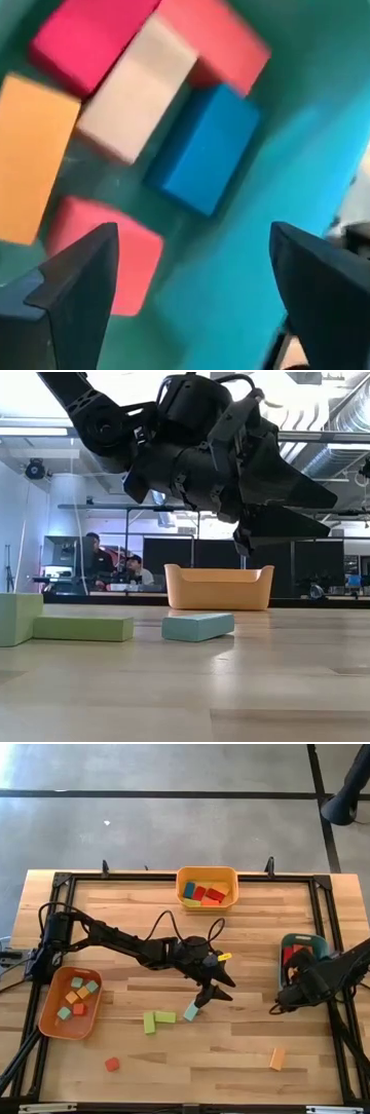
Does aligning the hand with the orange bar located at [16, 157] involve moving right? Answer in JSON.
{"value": false}
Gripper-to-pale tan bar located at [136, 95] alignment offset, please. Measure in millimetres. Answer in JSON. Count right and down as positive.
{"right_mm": -23, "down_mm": -35}
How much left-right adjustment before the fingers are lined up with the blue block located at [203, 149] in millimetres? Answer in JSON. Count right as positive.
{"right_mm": 8}
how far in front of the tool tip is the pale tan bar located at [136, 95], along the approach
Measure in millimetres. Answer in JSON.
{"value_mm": 60}
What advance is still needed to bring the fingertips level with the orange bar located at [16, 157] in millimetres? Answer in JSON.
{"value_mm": 31}
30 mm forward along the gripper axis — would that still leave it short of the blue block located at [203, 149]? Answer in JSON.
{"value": true}
